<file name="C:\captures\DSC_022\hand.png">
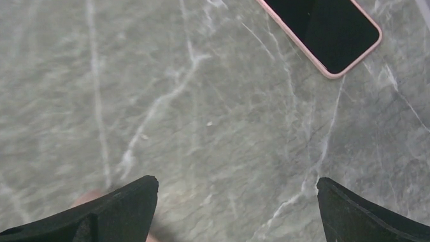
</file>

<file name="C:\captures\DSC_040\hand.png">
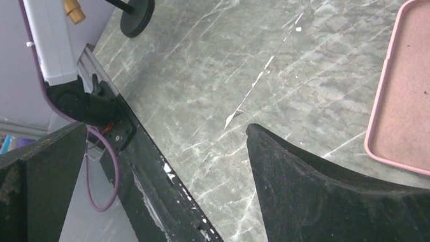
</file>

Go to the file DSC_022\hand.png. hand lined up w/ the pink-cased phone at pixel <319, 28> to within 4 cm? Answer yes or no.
no

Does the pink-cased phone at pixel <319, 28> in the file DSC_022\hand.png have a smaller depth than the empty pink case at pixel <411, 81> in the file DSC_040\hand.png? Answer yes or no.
no

